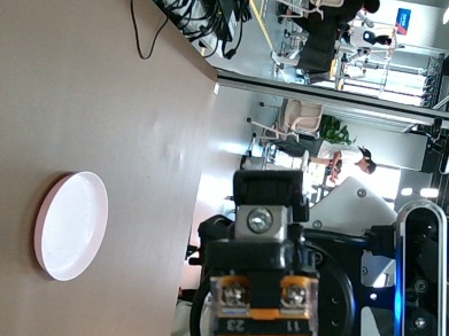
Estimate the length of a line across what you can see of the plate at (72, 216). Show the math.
Actual size: about 18.0 cm
Edges: (55, 279), (86, 172)
Size in the image = sqrt((86 - 55)^2 + (279 - 172)^2) = 111 px
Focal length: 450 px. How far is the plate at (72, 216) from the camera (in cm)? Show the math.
Depth = focal length * actual size / size in the image = 450 * 18.0 / 111 = 73.0 cm
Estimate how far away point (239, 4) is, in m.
1.223
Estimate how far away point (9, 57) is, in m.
0.542
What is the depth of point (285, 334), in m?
0.133
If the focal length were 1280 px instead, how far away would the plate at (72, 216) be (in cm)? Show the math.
Depth = focal length * actual size / size in the image = 1280 * 18.0 / 111 = 207.6 cm
